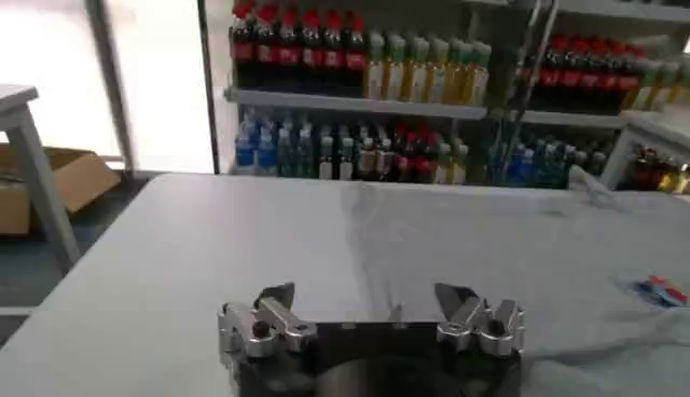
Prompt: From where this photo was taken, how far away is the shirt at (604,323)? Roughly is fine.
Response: I'd estimate 31 cm.

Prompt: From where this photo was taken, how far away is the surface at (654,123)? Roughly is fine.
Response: I'd estimate 102 cm.

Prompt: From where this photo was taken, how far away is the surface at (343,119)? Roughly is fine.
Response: I'd estimate 143 cm.

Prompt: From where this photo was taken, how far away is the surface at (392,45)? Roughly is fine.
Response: I'd estimate 115 cm.

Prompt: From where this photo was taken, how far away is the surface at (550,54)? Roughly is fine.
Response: I'd estimate 121 cm.

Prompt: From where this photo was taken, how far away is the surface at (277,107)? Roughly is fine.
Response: I'd estimate 140 cm.

